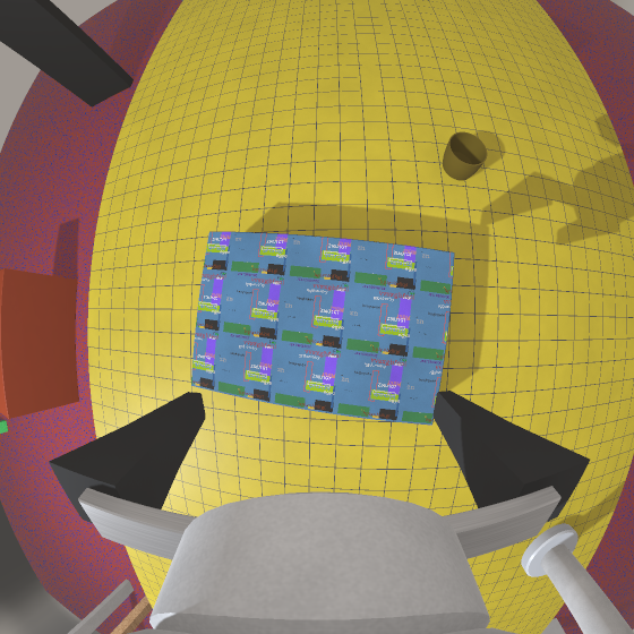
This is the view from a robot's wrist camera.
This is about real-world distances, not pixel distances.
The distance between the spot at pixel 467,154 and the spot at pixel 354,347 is 243 mm.
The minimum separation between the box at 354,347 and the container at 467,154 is 96 mm.
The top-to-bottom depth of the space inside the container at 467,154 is 35 mm.
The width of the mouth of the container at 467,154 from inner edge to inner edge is 39 mm.
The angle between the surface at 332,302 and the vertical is 90°.
